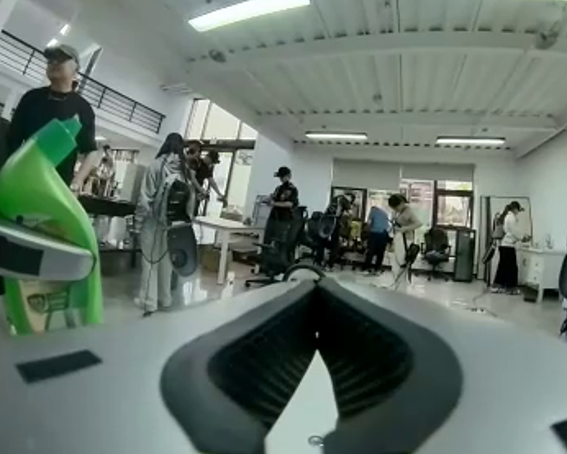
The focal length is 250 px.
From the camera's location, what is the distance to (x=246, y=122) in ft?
14.939

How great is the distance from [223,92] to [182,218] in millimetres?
2712

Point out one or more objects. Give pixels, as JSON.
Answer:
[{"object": "bottle", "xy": [41, 223]}]

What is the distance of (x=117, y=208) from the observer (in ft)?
7.989

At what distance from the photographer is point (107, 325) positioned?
1.764 metres

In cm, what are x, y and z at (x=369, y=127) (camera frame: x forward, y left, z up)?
(422.7, -163.1, 185.3)

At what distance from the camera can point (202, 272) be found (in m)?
3.756

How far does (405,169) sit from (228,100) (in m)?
3.829

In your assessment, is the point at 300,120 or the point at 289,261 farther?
the point at 300,120

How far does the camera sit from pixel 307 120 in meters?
4.469

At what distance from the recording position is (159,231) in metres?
2.146

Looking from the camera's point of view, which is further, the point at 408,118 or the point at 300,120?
the point at 300,120

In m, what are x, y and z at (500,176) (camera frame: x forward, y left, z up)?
(3.936, -4.463, 0.794)

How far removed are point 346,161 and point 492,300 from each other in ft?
12.420

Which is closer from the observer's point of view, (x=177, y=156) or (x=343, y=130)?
(x=177, y=156)

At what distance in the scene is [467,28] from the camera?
4.723ft

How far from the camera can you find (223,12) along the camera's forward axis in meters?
1.578

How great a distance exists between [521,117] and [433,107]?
1582 mm
